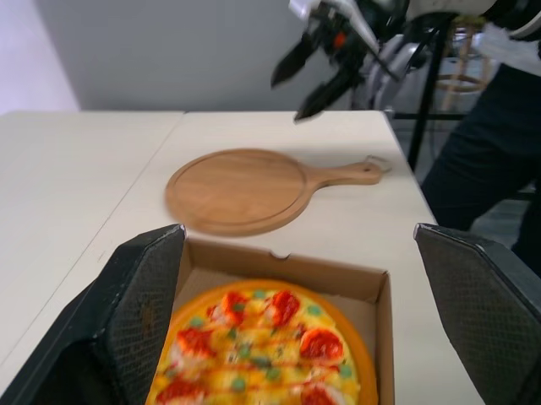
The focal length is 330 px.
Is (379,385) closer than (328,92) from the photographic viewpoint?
Yes

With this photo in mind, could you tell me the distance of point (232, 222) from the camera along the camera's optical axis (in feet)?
1.252

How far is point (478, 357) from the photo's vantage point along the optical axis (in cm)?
7.2

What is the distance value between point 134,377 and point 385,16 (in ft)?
1.171

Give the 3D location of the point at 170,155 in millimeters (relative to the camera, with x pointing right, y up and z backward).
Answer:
(-161, 75, -536)

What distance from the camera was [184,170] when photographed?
1.549ft

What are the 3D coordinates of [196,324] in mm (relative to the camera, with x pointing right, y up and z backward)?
(-58, -96, -260)

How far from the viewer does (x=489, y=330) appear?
0.068 meters

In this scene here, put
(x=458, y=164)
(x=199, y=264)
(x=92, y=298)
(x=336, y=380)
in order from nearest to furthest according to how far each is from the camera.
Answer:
(x=92, y=298) → (x=336, y=380) → (x=199, y=264) → (x=458, y=164)

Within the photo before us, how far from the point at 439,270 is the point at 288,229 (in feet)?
0.986

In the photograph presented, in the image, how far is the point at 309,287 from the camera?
0.306 meters

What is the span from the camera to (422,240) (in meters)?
0.097

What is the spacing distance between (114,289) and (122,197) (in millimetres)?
417

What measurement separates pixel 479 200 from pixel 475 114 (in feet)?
0.607

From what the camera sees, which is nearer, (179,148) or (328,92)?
(328,92)

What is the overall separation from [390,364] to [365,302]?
0.078 meters

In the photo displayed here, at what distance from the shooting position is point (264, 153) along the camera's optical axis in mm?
508

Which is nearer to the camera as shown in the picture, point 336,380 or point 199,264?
point 336,380

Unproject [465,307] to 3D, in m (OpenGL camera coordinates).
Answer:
(0.045, -0.024, -0.076)

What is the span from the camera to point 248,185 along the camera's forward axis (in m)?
0.442

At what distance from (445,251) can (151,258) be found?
0.236ft

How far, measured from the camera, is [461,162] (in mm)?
666

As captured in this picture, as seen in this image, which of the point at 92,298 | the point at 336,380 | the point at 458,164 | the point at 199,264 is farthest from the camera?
the point at 458,164
